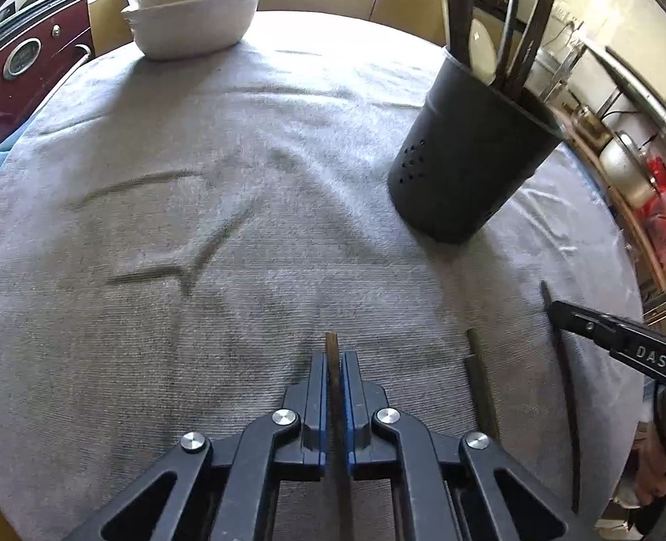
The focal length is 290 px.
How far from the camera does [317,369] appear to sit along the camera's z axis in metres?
0.108

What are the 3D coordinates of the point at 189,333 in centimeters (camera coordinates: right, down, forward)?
(-6.7, 2.9, 12.1)

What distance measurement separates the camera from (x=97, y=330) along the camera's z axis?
4.29 inches

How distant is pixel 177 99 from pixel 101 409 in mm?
245

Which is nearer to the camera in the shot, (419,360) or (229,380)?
(229,380)

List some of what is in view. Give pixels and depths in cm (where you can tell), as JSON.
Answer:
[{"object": "grey cloth", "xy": [187, 151], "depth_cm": 17.1}, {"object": "black perforated holder", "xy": [461, 174], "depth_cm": 13.3}, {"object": "white spoon", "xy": [482, 51]}, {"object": "brown chopstick", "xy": [331, 345], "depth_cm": 13.3}, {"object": "white bowl", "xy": [193, 23]}, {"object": "dark red appliance", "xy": [8, 80]}]

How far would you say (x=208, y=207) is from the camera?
15.4 cm

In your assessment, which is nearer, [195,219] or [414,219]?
[195,219]

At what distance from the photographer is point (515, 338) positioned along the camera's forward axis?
0.159 metres

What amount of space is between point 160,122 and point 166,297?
6.19 inches

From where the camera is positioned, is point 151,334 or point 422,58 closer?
point 151,334

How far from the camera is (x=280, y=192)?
0.554 feet

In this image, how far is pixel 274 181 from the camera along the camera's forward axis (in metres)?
0.172

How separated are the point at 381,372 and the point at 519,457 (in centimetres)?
11.2

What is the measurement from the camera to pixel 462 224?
0.535ft

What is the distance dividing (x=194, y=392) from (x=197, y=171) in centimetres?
13.2

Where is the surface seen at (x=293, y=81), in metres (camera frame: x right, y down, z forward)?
(-0.038, -0.186, 0.239)

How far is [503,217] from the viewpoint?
210 mm
